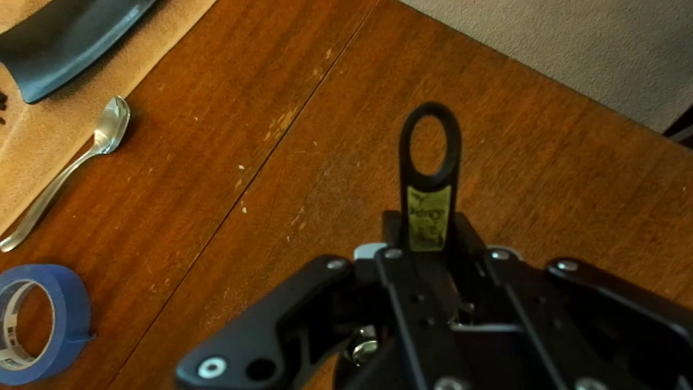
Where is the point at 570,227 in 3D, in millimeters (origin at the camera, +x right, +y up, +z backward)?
(163, -22, -292)

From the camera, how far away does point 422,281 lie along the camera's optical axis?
0.105 metres

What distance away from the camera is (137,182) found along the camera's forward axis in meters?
0.390

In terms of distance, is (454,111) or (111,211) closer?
(454,111)

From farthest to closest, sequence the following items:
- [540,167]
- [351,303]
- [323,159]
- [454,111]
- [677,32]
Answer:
[677,32], [323,159], [454,111], [540,167], [351,303]

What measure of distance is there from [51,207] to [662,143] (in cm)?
54.8

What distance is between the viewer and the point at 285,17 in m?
0.378

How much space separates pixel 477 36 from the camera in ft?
3.607

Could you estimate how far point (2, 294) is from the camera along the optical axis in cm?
37.7

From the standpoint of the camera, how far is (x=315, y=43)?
367 millimetres

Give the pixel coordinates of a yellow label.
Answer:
(429,216)

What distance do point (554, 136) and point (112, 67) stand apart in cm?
42.4

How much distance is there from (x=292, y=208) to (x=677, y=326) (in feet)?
0.932

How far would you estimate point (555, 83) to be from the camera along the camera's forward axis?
31.1 centimetres

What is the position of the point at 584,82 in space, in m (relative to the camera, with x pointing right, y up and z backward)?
(0.603, 0.293, -1.016)

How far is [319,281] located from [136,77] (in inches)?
15.38

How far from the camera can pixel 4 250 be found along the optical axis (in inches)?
16.08

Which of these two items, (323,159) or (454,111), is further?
(323,159)
